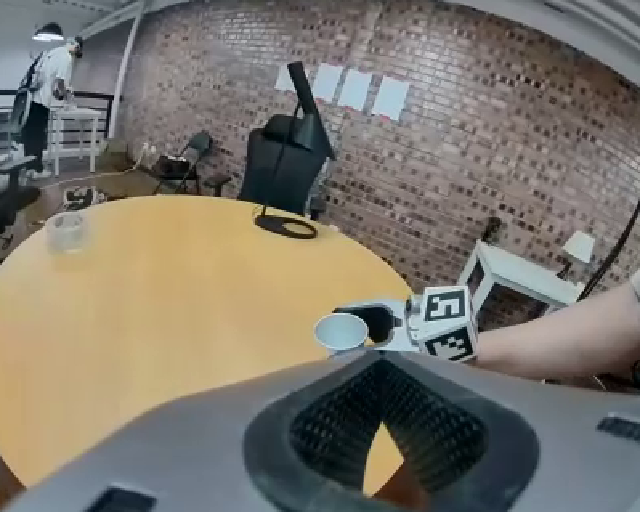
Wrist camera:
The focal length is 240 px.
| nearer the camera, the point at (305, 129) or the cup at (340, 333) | The cup at (340, 333). |
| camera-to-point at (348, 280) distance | 64.3 cm. |
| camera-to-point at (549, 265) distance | 123.1 cm. |
